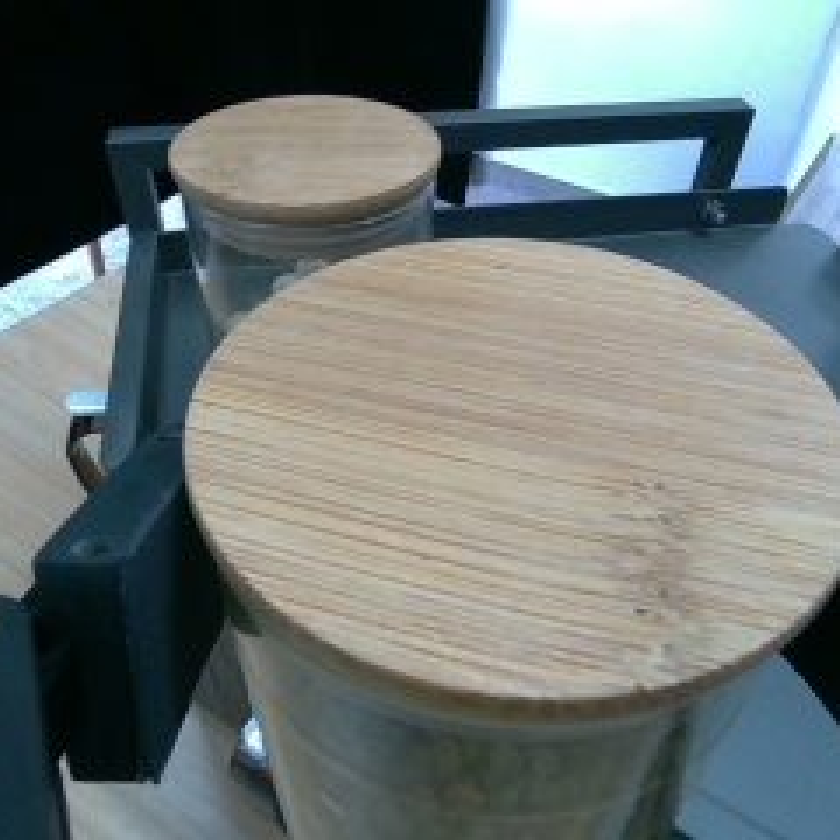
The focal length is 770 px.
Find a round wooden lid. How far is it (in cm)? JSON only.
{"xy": [288, 159], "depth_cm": 17.3}
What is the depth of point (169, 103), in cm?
132.1
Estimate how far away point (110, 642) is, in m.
0.07
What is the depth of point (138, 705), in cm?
6.8
